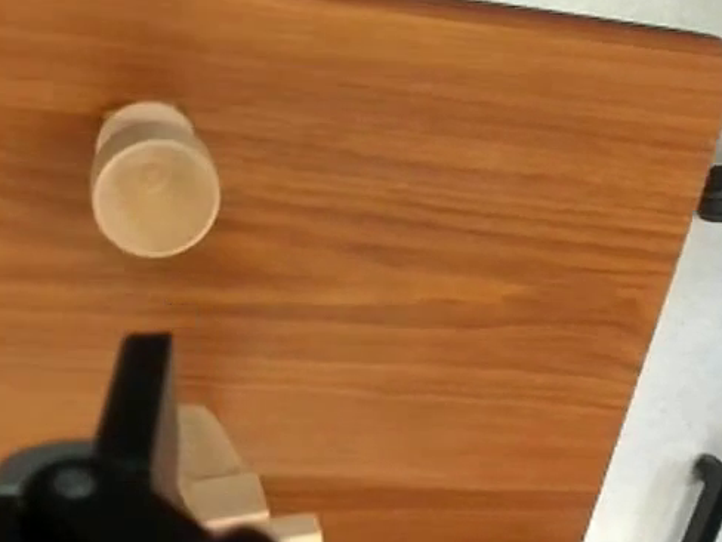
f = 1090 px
Euclidean pixel (398, 322)–pixel (441, 336) (cm): 2.4
pixel (370, 159) z-depth (cm): 48.1
real distance pixel (370, 159) to pixel (546, 366) (cm): 14.9
pixel (555, 79) z-depth (cm): 48.8
